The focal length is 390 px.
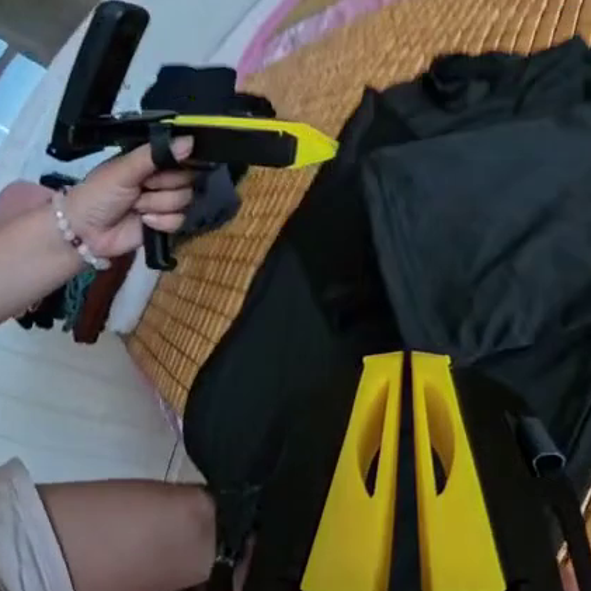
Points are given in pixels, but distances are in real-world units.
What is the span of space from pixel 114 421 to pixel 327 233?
1.33m

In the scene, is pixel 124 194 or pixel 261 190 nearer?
pixel 124 194

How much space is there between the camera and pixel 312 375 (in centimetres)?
36.0

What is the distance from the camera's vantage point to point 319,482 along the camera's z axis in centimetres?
7.3

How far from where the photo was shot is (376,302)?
0.33 metres

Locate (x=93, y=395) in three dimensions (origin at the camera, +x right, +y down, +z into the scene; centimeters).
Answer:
(-75.4, 33.0, 135.2)

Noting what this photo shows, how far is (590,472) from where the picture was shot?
0.15m

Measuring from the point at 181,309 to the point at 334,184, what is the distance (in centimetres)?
36.4

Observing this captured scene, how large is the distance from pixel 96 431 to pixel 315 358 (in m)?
1.34

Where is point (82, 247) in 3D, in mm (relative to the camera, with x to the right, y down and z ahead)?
(-170, -41, 299)

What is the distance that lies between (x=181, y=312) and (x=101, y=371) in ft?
2.93

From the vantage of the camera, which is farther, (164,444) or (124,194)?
(164,444)

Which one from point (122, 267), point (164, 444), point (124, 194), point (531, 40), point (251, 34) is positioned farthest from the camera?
point (164, 444)

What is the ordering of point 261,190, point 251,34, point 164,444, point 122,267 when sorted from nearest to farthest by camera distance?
1. point 261,190
2. point 122,267
3. point 251,34
4. point 164,444

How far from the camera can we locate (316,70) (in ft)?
2.36

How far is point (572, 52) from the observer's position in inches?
10.54

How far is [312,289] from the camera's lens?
1.324 feet

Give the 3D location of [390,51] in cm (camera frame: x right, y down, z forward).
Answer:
(12.5, -38.3, 54.6)

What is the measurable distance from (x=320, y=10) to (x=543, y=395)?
3.835 ft

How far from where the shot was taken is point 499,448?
71 millimetres

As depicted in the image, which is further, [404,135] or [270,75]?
[270,75]

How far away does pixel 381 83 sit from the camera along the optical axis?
514 millimetres

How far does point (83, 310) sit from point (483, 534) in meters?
0.88
